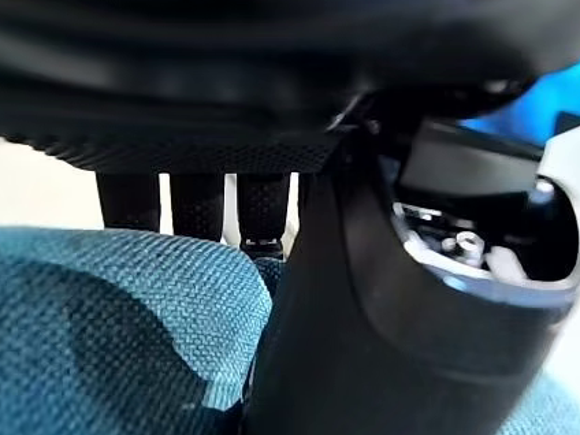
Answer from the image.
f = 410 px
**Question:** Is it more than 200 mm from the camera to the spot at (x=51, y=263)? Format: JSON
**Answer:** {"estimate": false}

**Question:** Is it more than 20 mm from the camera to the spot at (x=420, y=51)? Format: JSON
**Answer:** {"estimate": true}

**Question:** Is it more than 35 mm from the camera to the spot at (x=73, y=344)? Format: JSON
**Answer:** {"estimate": true}

